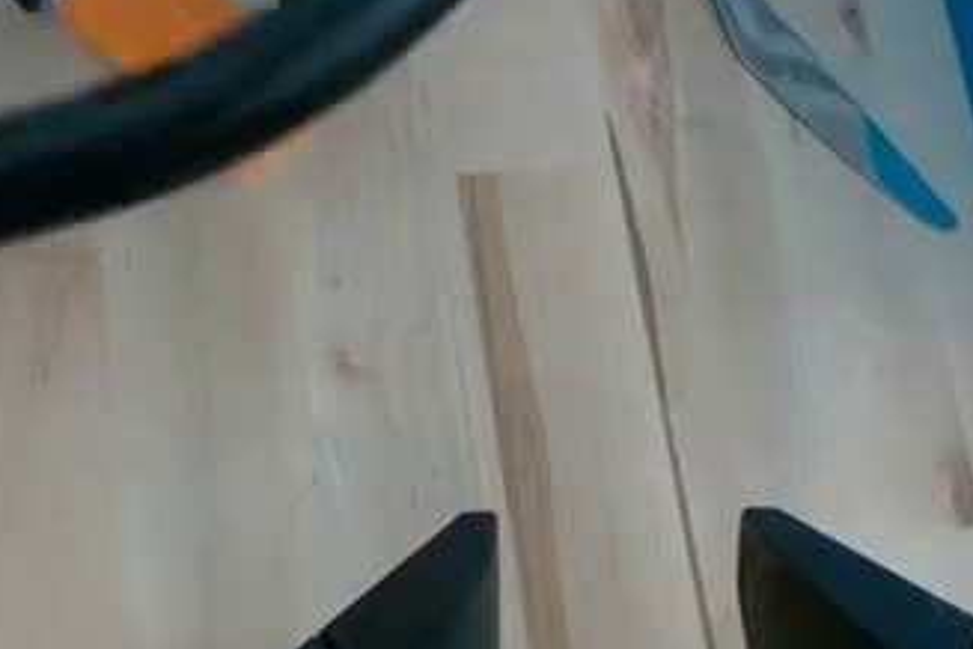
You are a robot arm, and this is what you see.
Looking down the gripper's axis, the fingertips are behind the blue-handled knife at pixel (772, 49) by 20.3 centimeters.
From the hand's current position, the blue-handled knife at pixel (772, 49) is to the right.
